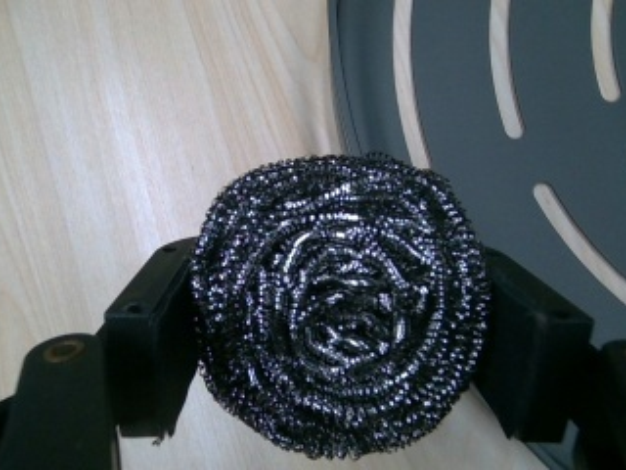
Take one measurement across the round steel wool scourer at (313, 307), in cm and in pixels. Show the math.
Actual span: about 4.8 cm
Edge pixels: (201, 311), (488, 302)
Apparent span = sqrt((488 - 201)^2 + (311 - 302)^2) = 287 px
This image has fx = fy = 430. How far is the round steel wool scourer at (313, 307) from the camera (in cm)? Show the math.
Distance = focal length * actual span / apparent span = 430 * 4.8 / 287 = 7.2 cm
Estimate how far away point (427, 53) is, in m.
0.181
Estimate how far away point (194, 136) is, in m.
0.191
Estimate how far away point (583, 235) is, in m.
0.170
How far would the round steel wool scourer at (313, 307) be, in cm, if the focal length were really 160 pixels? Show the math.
Distance = focal length * actual span / apparent span = 160 * 4.8 / 287 = 2.7 cm
